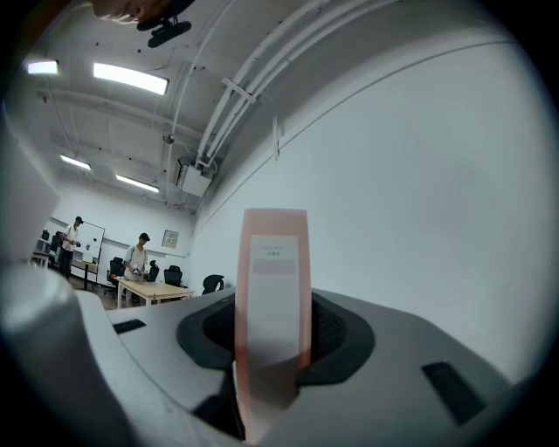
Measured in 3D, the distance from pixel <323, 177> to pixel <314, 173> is 0.076 m.
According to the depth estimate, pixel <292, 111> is 1.140 m from the camera.
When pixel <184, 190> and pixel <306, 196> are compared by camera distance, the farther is pixel <184, 190>.
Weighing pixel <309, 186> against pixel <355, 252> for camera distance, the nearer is pixel <355, 252>.
